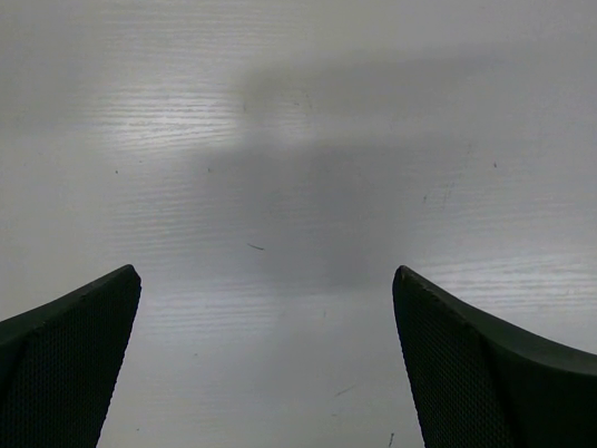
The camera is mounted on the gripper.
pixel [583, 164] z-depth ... 0.295 meters
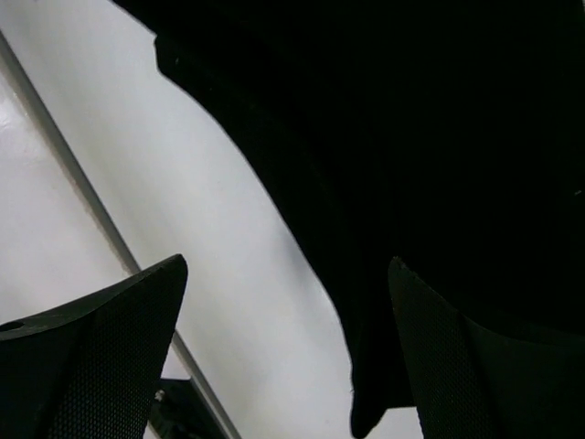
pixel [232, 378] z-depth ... 0.349 meters
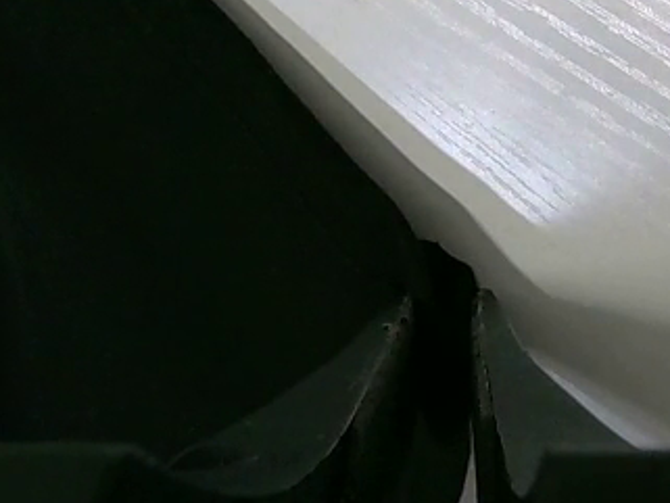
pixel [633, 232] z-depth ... 0.122 meters
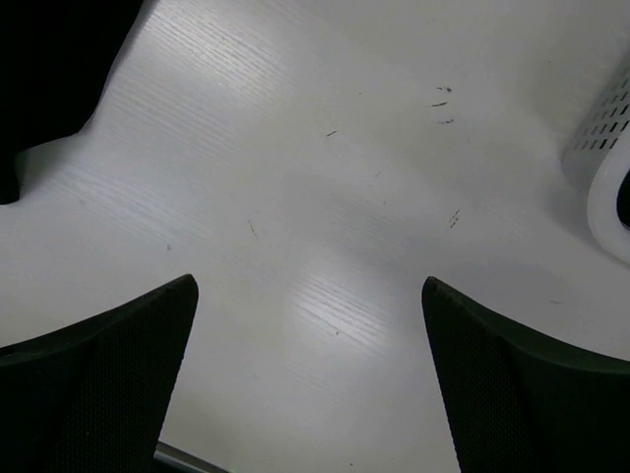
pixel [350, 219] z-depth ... 0.308 meters
